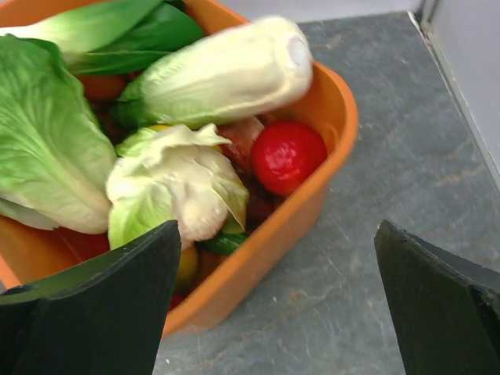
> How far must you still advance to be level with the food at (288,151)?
14.5 centimetres.
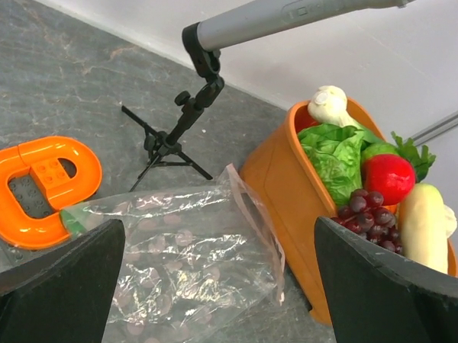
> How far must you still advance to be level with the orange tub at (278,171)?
26.4 centimetres.
